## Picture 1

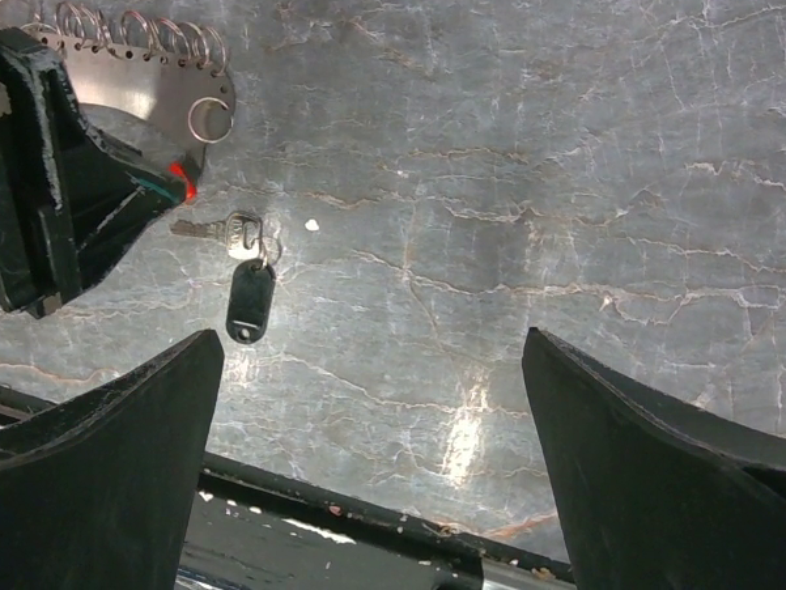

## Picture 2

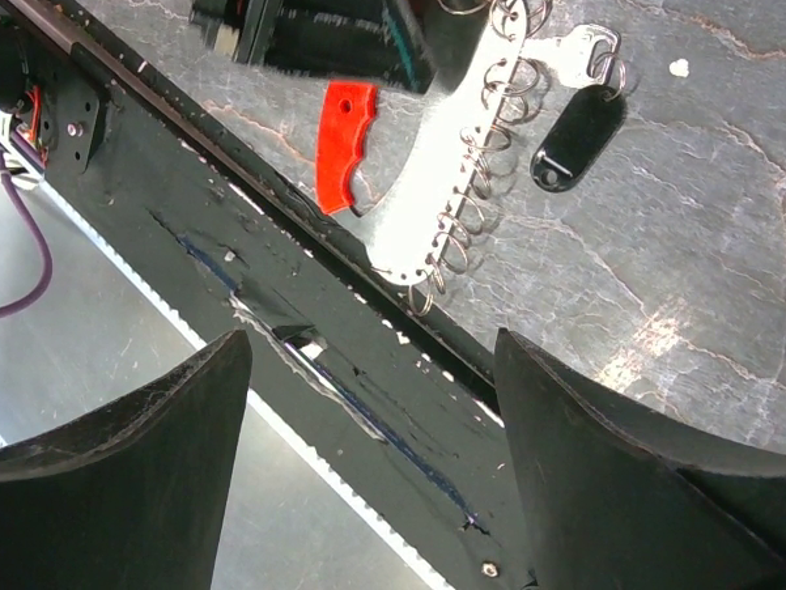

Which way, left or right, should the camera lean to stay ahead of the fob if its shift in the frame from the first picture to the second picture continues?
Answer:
Right.
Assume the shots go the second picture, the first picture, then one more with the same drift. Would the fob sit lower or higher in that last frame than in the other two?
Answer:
Lower.
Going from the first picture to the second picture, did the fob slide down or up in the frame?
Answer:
Up.
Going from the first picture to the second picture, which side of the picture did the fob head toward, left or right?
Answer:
Right.
